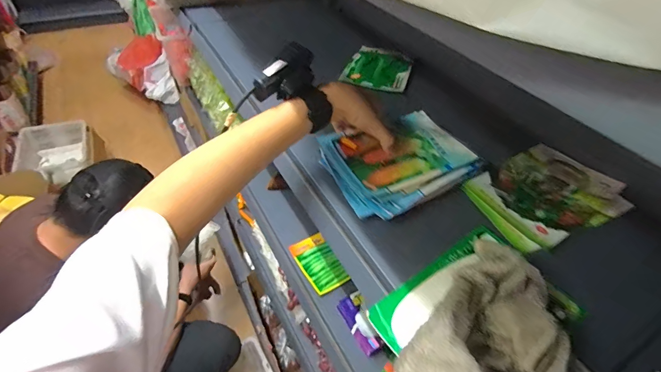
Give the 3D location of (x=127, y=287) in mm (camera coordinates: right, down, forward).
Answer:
(-145, 72, 257)

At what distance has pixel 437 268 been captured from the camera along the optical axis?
1.192 feet

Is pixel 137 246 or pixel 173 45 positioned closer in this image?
pixel 137 246

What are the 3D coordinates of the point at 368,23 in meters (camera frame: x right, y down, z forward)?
(0.109, -0.465, 1.006)

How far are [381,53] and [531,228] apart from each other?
1.521 feet

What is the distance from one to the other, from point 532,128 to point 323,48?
66.9 centimetres

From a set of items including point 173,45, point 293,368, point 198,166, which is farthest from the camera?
point 293,368

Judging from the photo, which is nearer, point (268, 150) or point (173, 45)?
point (268, 150)

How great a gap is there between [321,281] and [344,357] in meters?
0.14

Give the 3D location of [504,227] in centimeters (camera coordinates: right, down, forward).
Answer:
(20.3, 4.9, 40.8)

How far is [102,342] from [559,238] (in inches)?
17.49

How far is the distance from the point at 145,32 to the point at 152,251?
78.6 centimetres

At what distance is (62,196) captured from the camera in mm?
904

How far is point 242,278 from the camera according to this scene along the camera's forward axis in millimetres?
1555

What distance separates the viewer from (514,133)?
0.57m

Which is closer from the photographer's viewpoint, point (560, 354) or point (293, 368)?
point (560, 354)

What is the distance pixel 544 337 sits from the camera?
271mm

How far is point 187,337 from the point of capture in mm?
1064

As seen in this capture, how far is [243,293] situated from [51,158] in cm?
140.4

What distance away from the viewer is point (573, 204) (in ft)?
1.44

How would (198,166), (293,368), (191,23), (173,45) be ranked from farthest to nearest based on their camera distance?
1. (293,368)
2. (173,45)
3. (191,23)
4. (198,166)

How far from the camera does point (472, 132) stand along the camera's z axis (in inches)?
22.83

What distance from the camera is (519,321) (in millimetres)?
275
